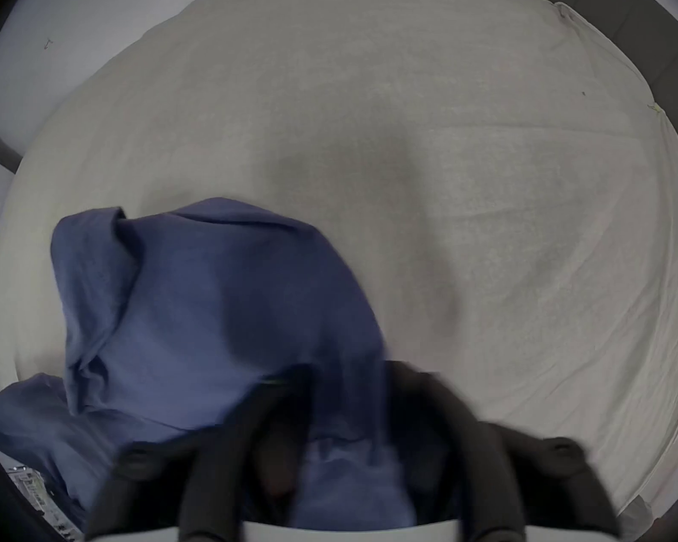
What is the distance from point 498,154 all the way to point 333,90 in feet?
0.382

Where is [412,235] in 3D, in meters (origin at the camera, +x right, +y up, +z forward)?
(0.037, 0.018, 0.117)

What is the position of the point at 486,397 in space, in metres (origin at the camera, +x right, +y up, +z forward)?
(0.078, -0.069, 0.104)

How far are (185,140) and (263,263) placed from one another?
0.397 ft

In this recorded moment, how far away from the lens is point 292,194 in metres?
0.124

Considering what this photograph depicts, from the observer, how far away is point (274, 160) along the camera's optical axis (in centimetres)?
12.8

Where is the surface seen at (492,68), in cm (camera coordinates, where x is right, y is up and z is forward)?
(13.1, 17.5, 13.0)

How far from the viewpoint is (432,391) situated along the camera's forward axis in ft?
0.255

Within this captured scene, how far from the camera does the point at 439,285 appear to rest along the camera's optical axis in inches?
4.45

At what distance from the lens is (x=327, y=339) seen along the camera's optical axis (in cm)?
11.2

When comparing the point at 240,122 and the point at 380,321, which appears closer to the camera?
the point at 380,321

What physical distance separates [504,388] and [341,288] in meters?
0.107

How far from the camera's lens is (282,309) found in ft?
0.377

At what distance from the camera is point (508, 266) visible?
4.36 inches

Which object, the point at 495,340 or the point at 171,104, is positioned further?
the point at 171,104

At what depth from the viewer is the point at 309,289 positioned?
0.382 feet

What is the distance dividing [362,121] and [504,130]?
9.9cm

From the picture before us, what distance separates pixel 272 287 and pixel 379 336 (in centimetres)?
5.6

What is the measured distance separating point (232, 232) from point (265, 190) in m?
0.029

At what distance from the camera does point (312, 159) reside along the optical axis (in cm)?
12.7

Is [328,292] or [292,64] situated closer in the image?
[328,292]
